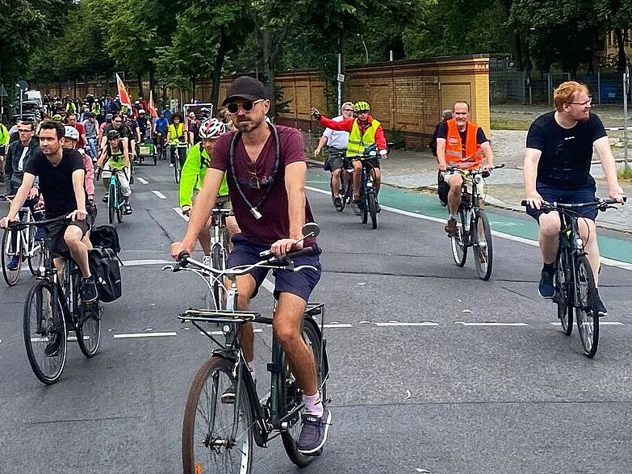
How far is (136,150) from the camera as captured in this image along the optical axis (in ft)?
107

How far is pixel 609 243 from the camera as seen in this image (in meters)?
16.0

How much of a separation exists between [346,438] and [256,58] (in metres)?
57.3

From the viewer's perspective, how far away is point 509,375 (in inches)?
312

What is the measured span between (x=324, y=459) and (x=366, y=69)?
1534 inches

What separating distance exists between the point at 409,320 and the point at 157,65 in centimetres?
6164

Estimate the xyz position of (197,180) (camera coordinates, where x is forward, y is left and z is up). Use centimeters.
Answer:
(1129, 111, 53)

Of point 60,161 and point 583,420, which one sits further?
point 60,161

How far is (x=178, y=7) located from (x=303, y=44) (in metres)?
7.28

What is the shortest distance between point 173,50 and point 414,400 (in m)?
57.6

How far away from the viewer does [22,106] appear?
69049 millimetres

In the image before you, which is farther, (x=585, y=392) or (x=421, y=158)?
(x=421, y=158)

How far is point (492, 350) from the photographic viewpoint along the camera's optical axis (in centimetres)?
874

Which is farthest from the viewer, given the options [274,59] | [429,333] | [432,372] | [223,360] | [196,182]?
[274,59]

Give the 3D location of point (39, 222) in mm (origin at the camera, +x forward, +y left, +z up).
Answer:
(8451, 1949, 101)

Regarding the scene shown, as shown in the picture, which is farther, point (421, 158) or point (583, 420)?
point (421, 158)

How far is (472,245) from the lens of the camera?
1274 centimetres

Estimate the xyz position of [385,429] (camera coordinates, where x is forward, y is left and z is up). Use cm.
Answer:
(657, -37, -103)

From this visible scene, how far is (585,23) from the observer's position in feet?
176

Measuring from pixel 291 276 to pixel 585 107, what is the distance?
402 cm

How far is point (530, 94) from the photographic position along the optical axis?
61486 mm

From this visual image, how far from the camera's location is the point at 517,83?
62025 millimetres

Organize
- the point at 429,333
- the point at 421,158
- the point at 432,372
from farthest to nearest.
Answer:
1. the point at 421,158
2. the point at 429,333
3. the point at 432,372
